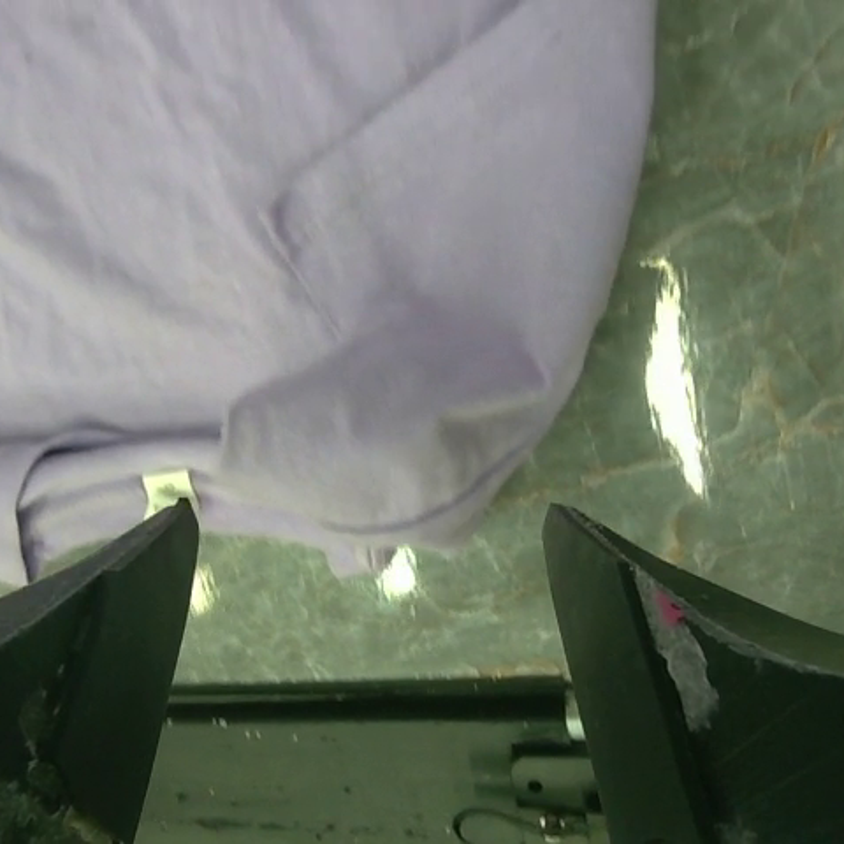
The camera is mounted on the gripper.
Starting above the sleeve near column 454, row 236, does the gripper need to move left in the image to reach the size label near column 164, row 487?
yes
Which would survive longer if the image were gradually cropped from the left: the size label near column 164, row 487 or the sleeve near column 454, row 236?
the sleeve
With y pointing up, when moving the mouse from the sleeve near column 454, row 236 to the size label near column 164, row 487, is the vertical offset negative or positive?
negative
